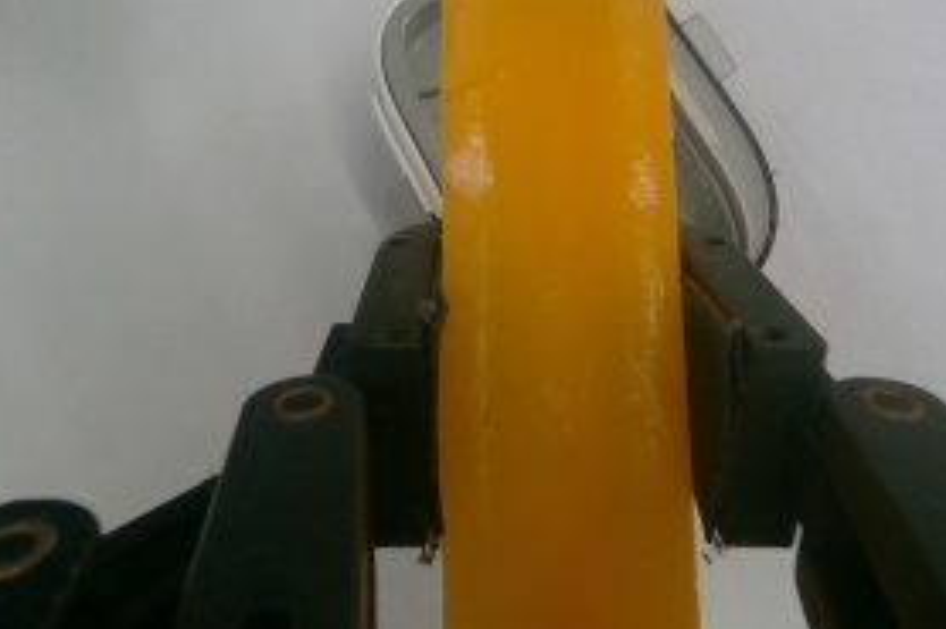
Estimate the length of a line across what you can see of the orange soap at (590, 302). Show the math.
Real span ≈ 2.8 cm
Opposite edges: (446, 307), (681, 299)
Span in the image = √((681 - 446)² + (307 - 299)²) = 235 px
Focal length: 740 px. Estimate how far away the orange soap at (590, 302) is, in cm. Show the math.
Distance from the camera = focal length · real span / span in the image = 740 · 2.8 / 235 = 8.8 cm
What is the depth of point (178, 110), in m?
0.256
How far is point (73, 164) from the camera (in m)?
0.249
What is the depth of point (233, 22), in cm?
26.7
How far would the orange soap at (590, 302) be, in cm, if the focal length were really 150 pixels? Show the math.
Distance from the camera = focal length · real span / span in the image = 150 · 2.8 / 235 = 1.8 cm
